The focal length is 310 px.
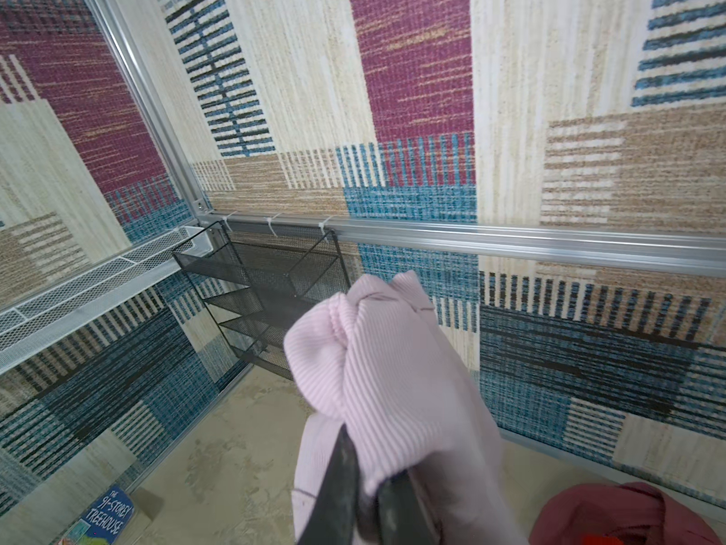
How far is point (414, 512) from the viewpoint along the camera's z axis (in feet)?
0.203

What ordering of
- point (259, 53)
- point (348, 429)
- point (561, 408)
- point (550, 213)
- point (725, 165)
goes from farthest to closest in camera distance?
point (561, 408)
point (259, 53)
point (550, 213)
point (725, 165)
point (348, 429)

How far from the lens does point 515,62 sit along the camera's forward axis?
305 millimetres

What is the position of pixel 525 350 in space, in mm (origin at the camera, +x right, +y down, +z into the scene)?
(260, 117, 492)

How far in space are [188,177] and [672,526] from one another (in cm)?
98.0

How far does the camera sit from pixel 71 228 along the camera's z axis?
56.0 cm

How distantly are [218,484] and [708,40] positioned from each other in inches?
34.11

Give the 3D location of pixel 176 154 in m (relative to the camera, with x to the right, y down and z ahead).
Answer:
(-0.407, -0.242, 0.669)

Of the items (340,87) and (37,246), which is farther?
(37,246)

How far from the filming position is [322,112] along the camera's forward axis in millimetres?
443

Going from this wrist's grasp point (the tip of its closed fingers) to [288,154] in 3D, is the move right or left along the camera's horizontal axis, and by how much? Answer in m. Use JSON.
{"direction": "left", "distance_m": 0.125}

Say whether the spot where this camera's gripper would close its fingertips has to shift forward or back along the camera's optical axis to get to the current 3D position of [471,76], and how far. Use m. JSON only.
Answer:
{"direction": "forward", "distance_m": 0.236}

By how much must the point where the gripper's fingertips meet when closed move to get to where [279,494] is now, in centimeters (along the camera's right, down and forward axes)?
(-15.2, 33.0, 47.0)

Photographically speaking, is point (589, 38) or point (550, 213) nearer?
point (589, 38)

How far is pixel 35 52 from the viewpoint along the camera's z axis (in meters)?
0.492

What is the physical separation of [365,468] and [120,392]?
805 millimetres

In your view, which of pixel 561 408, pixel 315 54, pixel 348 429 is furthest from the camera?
pixel 561 408

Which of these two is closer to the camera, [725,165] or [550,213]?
[725,165]

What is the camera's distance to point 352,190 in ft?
1.626

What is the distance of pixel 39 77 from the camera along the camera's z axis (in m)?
0.500

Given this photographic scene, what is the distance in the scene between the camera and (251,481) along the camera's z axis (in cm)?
59.5

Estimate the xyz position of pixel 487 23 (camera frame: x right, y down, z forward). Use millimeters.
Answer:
(124, -231, 300)

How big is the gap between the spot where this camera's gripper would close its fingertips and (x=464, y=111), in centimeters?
36.0

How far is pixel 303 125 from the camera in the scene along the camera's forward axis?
0.472 meters

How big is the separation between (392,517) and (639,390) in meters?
0.540

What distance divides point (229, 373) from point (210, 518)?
37.3cm

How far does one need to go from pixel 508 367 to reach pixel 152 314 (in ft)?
2.443
